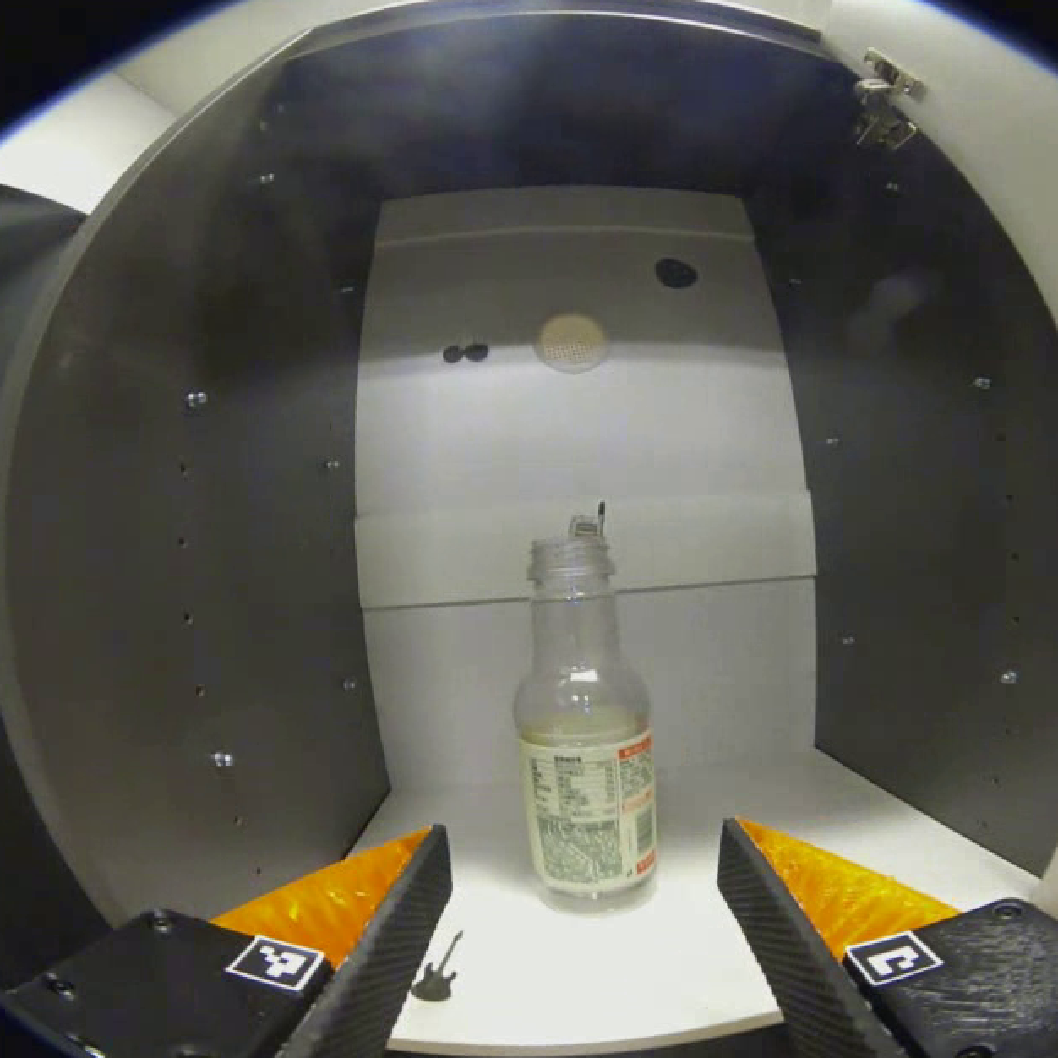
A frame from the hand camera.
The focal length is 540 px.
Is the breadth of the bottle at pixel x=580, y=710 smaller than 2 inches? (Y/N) Y.
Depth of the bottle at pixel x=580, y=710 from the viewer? 9.6 centimeters.
